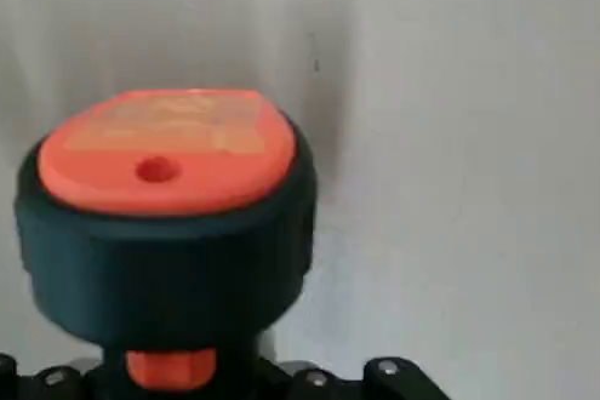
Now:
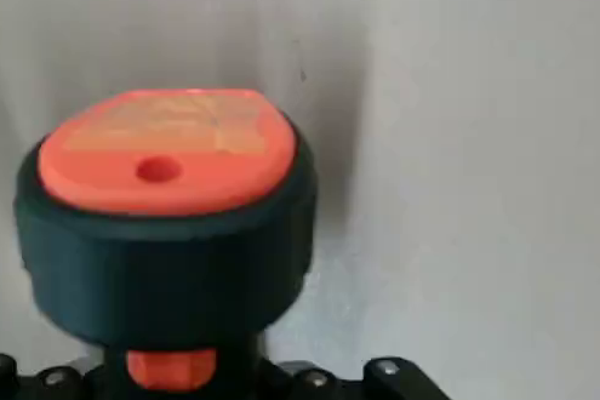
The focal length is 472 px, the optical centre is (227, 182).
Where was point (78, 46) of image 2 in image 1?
[90, 40]
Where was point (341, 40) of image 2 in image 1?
[333, 38]
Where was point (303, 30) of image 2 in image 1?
[299, 28]
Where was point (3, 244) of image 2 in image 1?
hidden
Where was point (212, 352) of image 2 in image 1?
on the gripper
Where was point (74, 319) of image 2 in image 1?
on the gripper
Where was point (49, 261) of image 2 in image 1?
on the gripper
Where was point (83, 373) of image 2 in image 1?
on the gripper
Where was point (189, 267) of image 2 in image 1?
on the gripper
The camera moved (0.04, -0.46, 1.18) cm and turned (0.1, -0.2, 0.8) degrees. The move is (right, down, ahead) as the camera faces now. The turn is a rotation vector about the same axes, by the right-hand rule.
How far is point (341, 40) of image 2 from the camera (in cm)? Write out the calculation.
In image 1: (333, 38)
Lens distortion: small
Corrected for the turn = (333, 38) rotated by (-0.1, 0.2, -0.8) degrees = (333, 37)
Disparity in x = 333 - 341 = -8 px, too small to triangulate
Depth by eye ≈ 13.7 cm
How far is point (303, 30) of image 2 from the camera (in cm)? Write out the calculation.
In image 1: (299, 28)
Lens distortion: small
Corrected for the turn = (299, 28) rotated by (-0.1, 0.2, -0.8) degrees = (298, 28)
Disparity in x = 298 - 303 = -5 px, too small to triangulate
Depth by eye ≈ 13.6 cm
